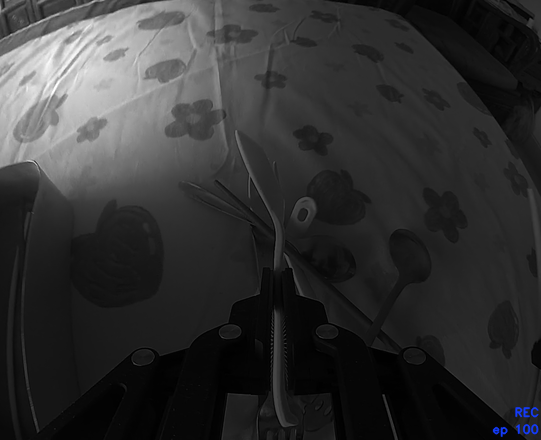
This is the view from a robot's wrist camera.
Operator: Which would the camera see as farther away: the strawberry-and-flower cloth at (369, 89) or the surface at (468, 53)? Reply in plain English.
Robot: Looks like the surface at (468, 53).
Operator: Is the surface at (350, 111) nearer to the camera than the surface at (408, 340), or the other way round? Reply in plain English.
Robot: It's the surface at (408, 340).
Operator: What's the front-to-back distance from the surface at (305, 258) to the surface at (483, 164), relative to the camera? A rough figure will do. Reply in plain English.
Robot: My estimate is 3 in.
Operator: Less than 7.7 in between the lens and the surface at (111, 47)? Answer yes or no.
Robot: no
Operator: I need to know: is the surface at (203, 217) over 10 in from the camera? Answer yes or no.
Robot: no
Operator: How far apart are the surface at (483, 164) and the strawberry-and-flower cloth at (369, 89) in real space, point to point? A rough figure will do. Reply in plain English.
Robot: It comes to 7 in.
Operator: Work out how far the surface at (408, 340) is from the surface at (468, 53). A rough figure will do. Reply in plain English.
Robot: Around 38 in, point to point.
